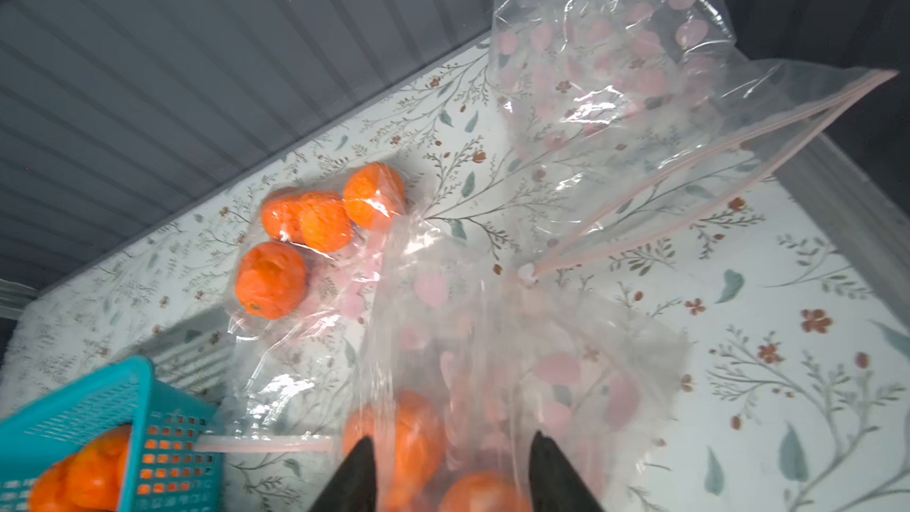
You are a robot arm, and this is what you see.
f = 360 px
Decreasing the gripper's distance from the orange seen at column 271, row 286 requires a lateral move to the left.
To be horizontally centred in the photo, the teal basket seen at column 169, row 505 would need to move right.
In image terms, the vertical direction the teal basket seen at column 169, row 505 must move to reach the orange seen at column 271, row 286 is up.
